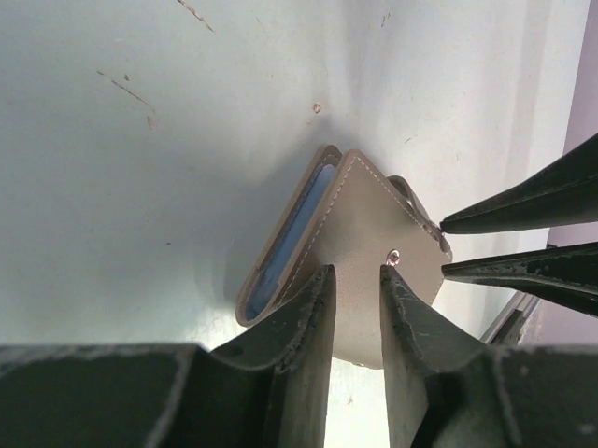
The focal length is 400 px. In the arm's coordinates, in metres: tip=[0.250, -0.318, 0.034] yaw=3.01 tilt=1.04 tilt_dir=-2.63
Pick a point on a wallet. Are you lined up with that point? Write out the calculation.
Wallet: at (356, 226)
Where the gripper would land if it went straight down: (299, 255)
Offset right in the image ≈ 0.010 m
Offset up in the image ≈ 0.013 m
Image right, in the arm's axes = (cos(yaw), sin(yaw)) = (cos(3.01), sin(3.01)) = (-0.991, 0.131)
Image up, in the arm's axes = (-sin(yaw), cos(yaw)) = (-0.131, -0.991)
Move = offset right × image right + offset up × image up = 0.010 × (-0.991, 0.131) + 0.013 × (-0.131, -0.991) = (-0.012, -0.012) m
Goal = tip + move = (0.250, -0.318) + (-0.012, -0.012) = (0.238, -0.330) m
Length of the move = √((-0.012)² + (-0.012)²) = 0.017 m
Lined up (within 0.02 m)? 0.017 < 0.02, so yes
